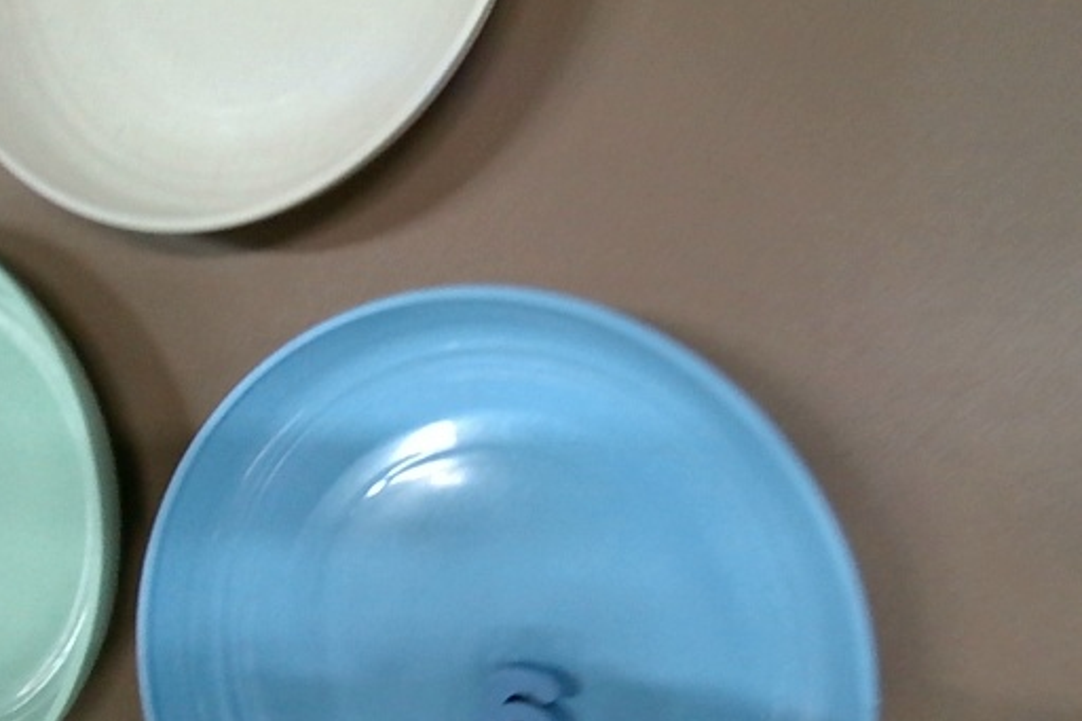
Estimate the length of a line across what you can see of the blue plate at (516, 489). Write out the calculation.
True size ~ 19.6 cm
Edge pixels: (138, 631), (871, 631)
Apparent size = 871 - 138 = 733 px
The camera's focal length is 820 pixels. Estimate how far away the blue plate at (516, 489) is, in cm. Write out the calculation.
Depth = focal length * true size / apparent size = 820 * 19.6 / 733 = 21.9 cm
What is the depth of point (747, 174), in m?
0.208
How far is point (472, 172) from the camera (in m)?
0.227
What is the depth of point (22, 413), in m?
0.267
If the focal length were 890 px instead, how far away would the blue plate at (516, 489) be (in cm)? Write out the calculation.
Depth = focal length * true size / apparent size = 890 * 19.6 / 733 = 23.8 cm
